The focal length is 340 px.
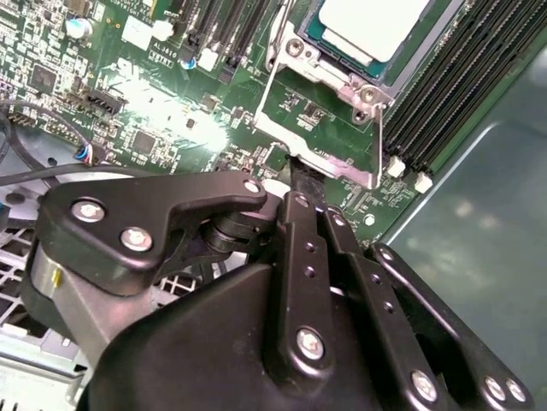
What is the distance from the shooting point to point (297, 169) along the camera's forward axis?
0.516 ft

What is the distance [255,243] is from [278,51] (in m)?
0.105

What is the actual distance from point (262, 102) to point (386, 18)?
72 millimetres

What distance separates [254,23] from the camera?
16.6 cm

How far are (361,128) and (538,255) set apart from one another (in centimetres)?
10.3

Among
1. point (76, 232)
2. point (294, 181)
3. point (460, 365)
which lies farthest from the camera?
point (294, 181)

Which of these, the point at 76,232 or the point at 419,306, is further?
the point at 419,306

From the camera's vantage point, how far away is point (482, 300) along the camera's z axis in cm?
14.8

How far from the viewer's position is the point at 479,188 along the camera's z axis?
0.177 m

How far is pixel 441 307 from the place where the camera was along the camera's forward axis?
0.336ft

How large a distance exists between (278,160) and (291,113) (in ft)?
0.095

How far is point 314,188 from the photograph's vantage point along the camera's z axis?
0.148 meters

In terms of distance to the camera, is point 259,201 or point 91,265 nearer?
point 91,265

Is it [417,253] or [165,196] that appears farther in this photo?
[417,253]

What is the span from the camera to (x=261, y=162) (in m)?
0.203

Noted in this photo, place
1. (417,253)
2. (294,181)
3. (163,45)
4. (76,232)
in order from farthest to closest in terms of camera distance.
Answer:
(417,253)
(163,45)
(294,181)
(76,232)

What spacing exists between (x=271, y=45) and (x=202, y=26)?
0.113 feet

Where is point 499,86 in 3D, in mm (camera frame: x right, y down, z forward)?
(125, -64, 184)

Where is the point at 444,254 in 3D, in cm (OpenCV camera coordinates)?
(9.1, 2.7, 17.9)

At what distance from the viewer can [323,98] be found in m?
0.186

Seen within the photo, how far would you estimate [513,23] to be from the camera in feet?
0.554

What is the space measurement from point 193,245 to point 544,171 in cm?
15.3

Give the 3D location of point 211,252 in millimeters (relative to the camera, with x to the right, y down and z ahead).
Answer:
(-19, 15, 108)
